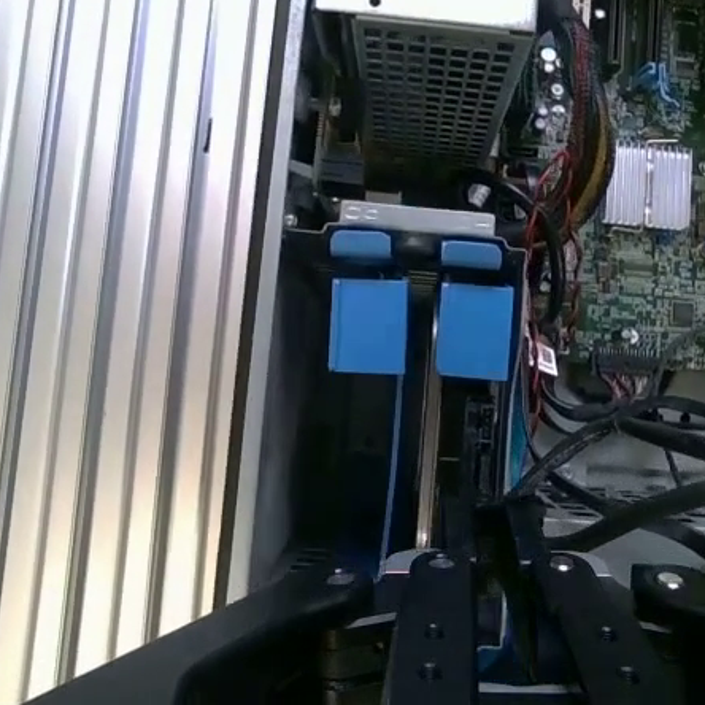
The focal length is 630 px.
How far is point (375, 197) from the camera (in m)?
0.229
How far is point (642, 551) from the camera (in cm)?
23.0
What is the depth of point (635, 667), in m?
0.078
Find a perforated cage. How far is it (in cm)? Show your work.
Location: (439, 81)
Endpoints: (364, 86), (508, 100)
Apparent size = sqrt((508 - 364)**2 + (100 - 86)**2) = 145 px
True size ~ 4.9 cm
Depth = focal length * true size / apparent size = 630 * 4.9 / 145 = 21.3 cm
